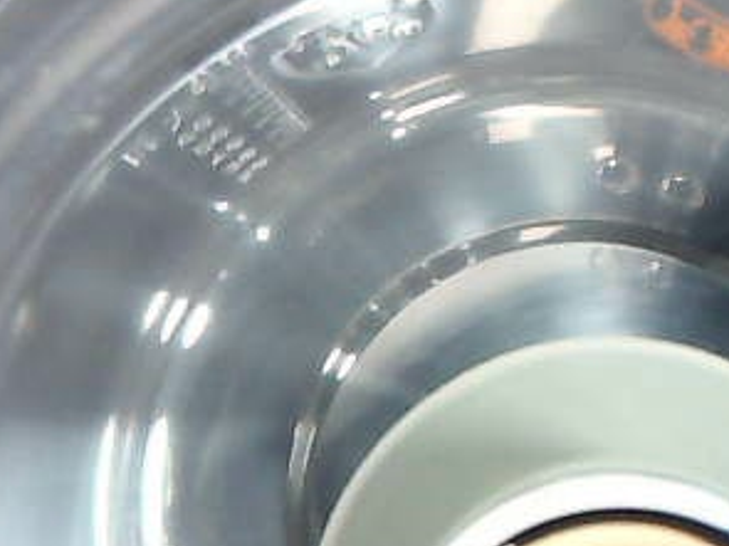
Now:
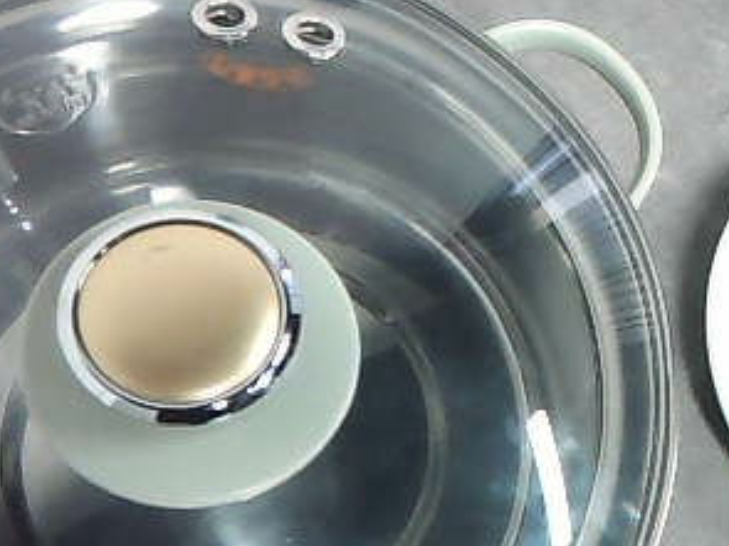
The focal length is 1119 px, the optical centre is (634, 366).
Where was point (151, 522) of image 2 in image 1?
out of view
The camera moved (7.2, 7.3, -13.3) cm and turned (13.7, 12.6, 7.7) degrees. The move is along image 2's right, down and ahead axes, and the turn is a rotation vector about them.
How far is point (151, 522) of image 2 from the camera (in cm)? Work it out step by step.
Same point in image 1: out of view, so can't triangulate
Depth ≈ 36.8 cm
